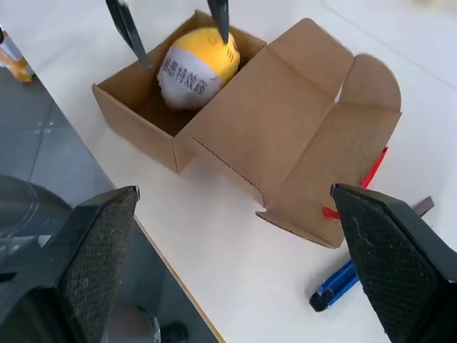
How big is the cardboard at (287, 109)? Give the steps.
Physical size ~ 14.3 cm
Edge pixels: (243, 69), (363, 178)
Size in the image = sqrt((363 - 243)**2 + (178 - 69)**2) = 162 px
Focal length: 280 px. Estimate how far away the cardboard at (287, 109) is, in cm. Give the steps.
Depth = focal length * physical size / size in the image = 280 * 14.3 / 162 = 24.7 cm
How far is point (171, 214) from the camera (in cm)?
25.5
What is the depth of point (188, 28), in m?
0.286
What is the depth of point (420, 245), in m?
0.061
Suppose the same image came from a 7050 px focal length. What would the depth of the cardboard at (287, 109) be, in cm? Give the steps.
Depth = focal length * physical size / size in the image = 7050 * 14.3 / 162 = 622.3 cm
